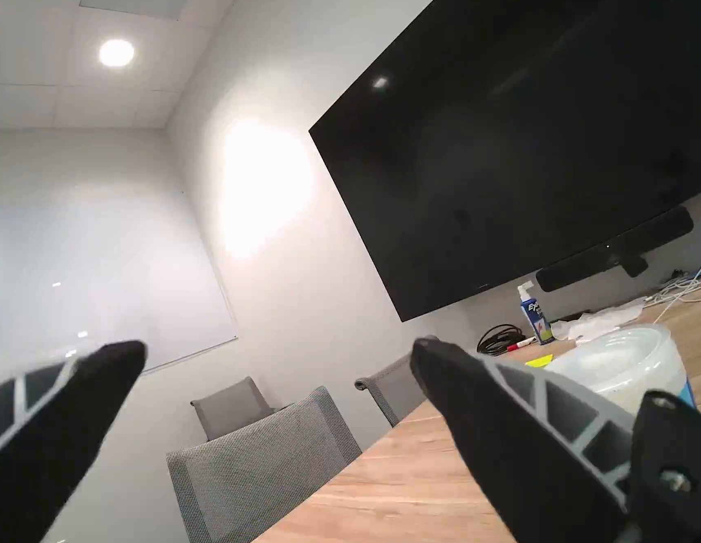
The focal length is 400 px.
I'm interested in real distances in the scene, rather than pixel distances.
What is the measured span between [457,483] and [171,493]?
81.89 inches

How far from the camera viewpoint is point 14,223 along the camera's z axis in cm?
199.1

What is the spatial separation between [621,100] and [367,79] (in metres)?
0.877

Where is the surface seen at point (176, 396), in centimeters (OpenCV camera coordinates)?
(-103.9, 78.1, 231.6)

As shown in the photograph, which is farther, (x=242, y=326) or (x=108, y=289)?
(x=242, y=326)

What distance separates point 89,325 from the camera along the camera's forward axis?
2111 millimetres

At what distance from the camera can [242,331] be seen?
271.0 cm

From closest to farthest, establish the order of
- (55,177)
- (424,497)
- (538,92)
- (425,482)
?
(424,497) → (425,482) → (538,92) → (55,177)

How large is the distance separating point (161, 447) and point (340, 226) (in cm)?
163.4

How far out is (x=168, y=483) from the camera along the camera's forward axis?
2.104 meters

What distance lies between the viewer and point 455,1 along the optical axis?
1.239 m

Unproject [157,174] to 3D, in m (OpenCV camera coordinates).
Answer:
(-1.436, -0.732, 2.781)

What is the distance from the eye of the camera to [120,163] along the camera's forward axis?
8.527ft

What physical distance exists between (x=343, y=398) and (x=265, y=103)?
1.682 meters

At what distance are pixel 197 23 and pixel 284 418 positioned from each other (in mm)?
2334

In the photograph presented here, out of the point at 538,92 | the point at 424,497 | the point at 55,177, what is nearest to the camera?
the point at 424,497

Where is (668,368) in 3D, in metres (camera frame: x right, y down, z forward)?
(0.196, 0.061, 0.237)

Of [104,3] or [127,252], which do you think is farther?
[127,252]

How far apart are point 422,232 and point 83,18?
2.072m

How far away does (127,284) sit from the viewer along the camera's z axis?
92.53 inches

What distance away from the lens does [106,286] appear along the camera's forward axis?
7.396ft

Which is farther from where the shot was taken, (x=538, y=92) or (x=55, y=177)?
(x=55, y=177)

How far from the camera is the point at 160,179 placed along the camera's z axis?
9.109 ft
